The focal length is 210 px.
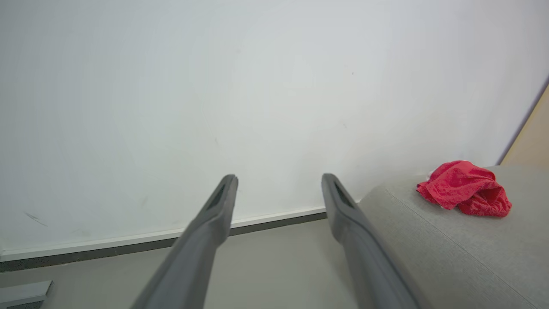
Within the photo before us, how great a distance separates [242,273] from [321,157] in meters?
0.464

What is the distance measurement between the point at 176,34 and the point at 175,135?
229 millimetres

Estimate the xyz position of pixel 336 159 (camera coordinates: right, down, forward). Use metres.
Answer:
(0.230, -0.022, 0.782)

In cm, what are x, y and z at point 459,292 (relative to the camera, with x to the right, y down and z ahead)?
(36.2, 25.2, 39.0)

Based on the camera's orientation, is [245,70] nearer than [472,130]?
Yes

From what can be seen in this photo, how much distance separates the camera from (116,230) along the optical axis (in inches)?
23.17

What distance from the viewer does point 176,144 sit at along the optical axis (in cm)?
54.1

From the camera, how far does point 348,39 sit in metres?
0.576

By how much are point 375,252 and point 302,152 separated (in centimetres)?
64.9

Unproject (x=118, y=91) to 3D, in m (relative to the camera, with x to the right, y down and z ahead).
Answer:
(-0.343, -0.162, 0.441)

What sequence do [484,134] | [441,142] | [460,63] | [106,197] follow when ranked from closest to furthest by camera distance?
[106,197] → [460,63] → [441,142] → [484,134]

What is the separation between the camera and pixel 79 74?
402 mm

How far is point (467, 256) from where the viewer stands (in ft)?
1.317

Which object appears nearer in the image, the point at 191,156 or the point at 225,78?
the point at 225,78

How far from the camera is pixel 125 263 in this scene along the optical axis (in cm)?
60.6

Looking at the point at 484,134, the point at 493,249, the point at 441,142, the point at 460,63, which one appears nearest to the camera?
the point at 493,249

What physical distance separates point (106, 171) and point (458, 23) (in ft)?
3.869

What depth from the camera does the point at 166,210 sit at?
621 mm

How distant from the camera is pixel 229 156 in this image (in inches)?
24.21

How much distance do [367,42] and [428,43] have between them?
0.257 m

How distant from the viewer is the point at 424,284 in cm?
44.5

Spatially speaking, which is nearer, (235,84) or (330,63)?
(235,84)

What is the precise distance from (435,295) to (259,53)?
67.6cm
